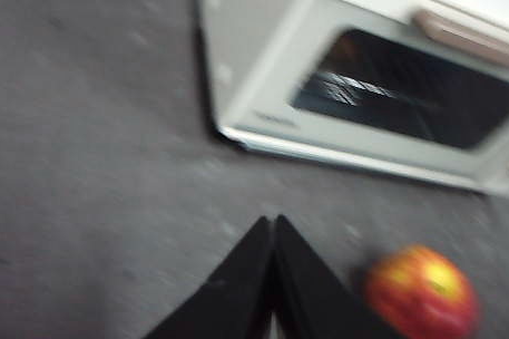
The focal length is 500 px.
Question: If pixels are streamed from the bottom row upward, does the handle located at x=441, y=29 arrive before the apple located at x=419, y=291?
Answer: No.

Question: Would pushing the handle located at x=441, y=29 toward the gripper mean moving it rightward in the camera's view?
Answer: No.

Question: If the gripper must move toward the handle located at x=441, y=29, should it shift left or right in this view?
Answer: Right.

Question: With pixel x increasing to the right, is the apple located at x=419, y=291's x-coordinate minus the image centre's x positive or negative?
Answer: Positive.

